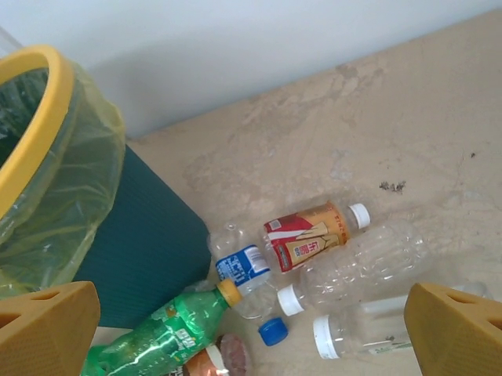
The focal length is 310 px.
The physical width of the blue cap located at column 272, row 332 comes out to 29 millimetres.
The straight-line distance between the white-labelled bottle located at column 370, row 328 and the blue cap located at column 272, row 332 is 112 millimetres.
